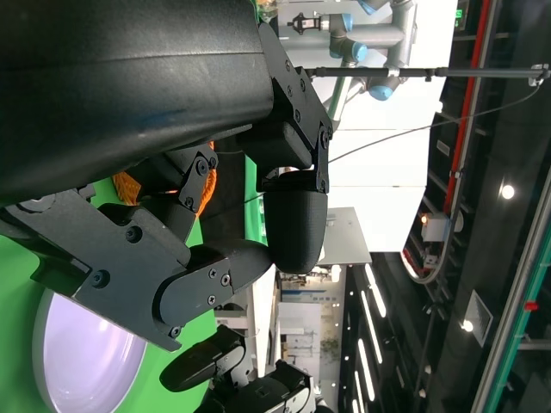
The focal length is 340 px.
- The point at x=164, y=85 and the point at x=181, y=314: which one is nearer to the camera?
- The point at x=164, y=85 is nearer.
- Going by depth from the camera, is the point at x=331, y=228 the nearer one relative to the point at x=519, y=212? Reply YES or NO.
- YES
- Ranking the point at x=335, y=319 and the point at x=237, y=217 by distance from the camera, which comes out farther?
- The point at x=335, y=319, it's more distant.
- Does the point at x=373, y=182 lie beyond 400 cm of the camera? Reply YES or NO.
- NO
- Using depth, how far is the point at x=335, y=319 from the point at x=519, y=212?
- About 329 cm.
